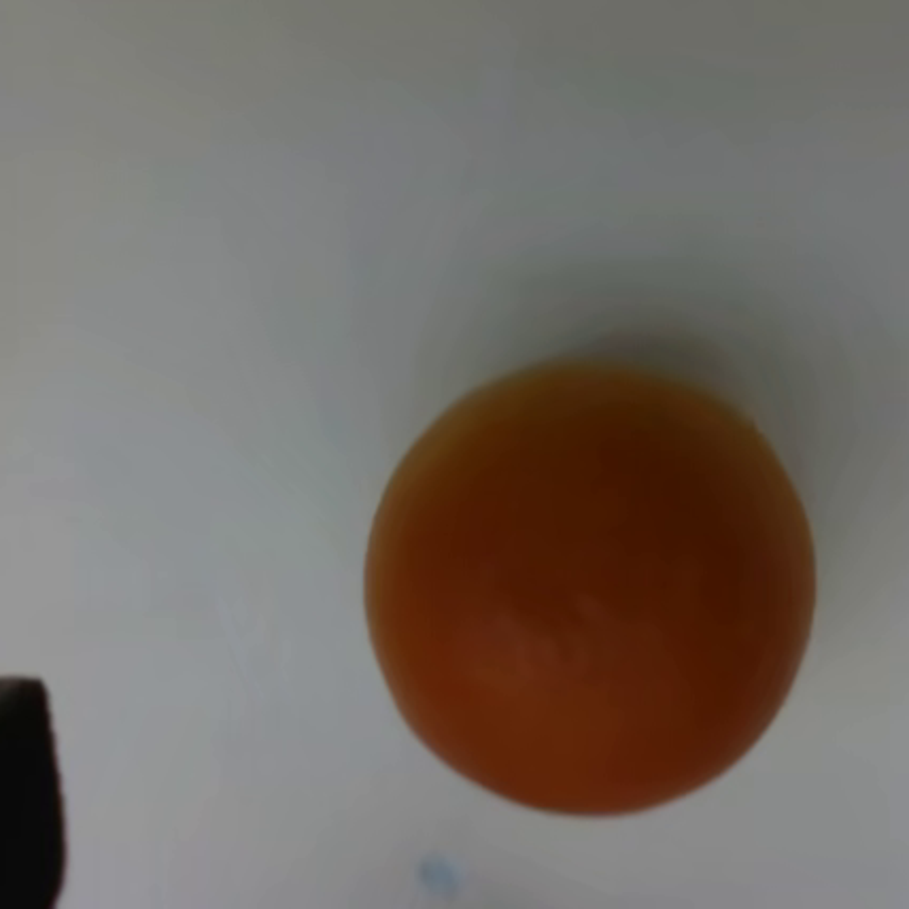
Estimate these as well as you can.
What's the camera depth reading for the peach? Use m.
0.178 meters
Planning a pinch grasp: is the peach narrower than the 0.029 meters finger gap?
No
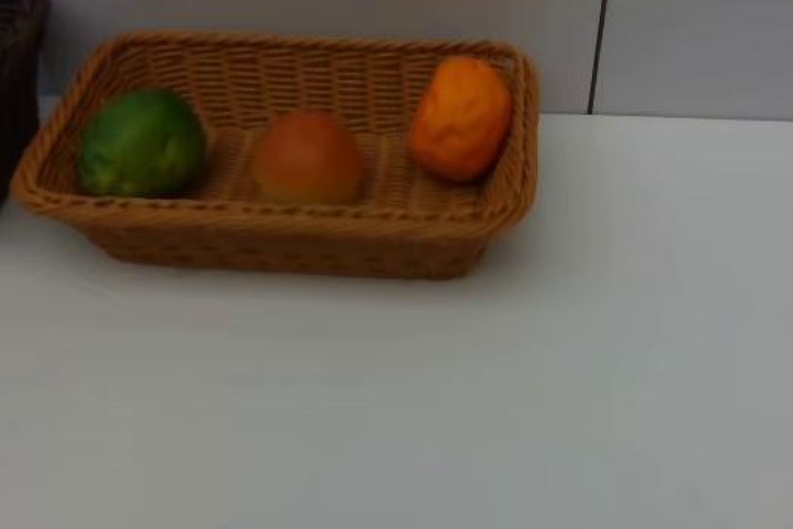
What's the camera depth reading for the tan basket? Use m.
0.525 meters
